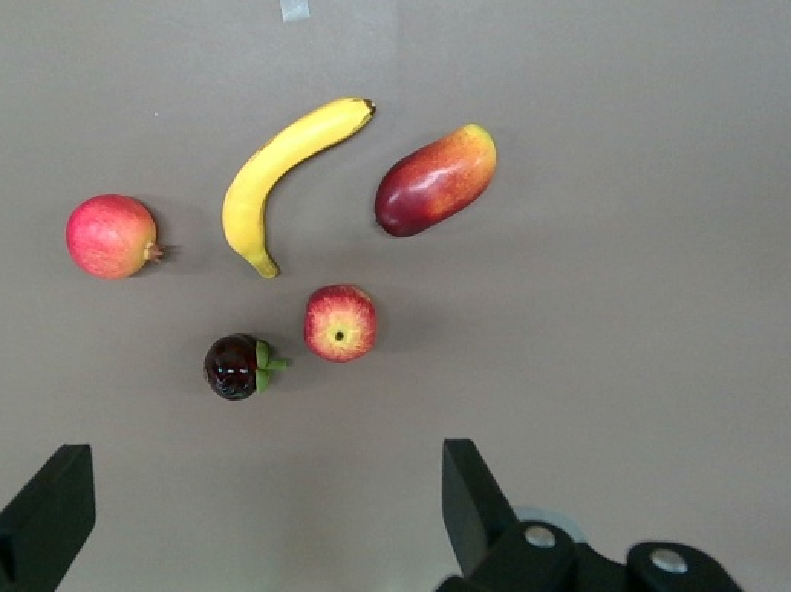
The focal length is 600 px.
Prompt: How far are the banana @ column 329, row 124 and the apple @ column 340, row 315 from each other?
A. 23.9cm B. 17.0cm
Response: B.

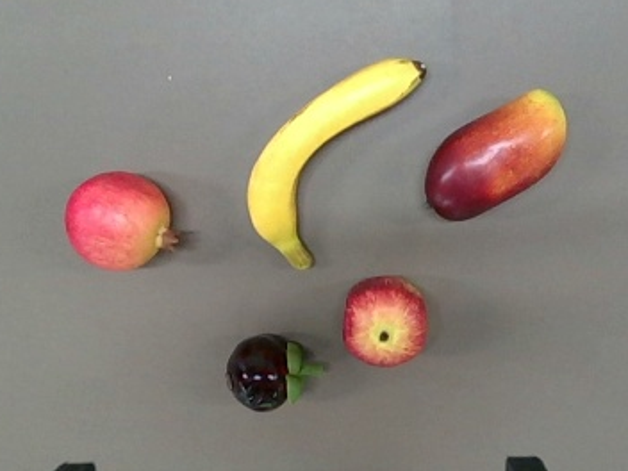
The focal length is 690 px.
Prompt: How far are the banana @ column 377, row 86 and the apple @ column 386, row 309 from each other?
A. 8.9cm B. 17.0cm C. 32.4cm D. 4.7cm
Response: B.

